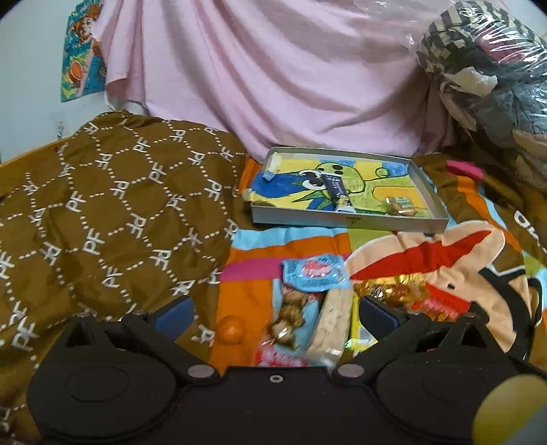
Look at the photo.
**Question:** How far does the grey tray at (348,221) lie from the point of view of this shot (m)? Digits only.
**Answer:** 0.408

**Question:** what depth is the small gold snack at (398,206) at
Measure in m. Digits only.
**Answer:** 0.420

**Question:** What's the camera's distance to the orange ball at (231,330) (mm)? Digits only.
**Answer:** 274

